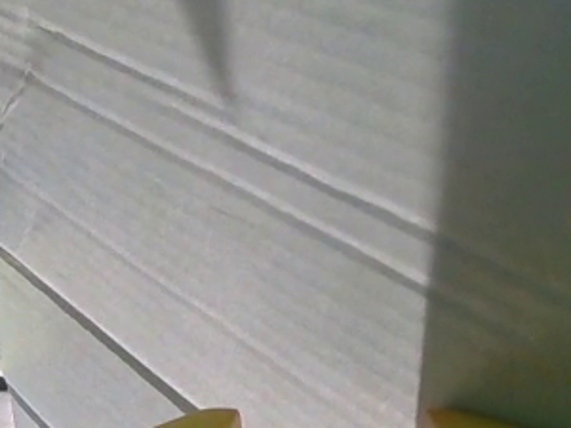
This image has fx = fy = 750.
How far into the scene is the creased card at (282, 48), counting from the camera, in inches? About 3.6 inches
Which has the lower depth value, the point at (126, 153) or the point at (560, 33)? The point at (560, 33)
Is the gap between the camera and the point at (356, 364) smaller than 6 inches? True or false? True
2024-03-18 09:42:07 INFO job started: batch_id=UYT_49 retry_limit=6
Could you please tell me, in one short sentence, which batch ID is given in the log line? The batch ID is UYT_49.
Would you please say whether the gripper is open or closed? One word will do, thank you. Open
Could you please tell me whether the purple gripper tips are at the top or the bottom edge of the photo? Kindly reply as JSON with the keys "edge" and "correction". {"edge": "bottom", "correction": "The gripper tips are yellow, not purple."}
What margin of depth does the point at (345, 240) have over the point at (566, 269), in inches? About 0.8 inches
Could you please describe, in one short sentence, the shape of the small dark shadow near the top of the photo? It is narrow and tapers downwards to a point.
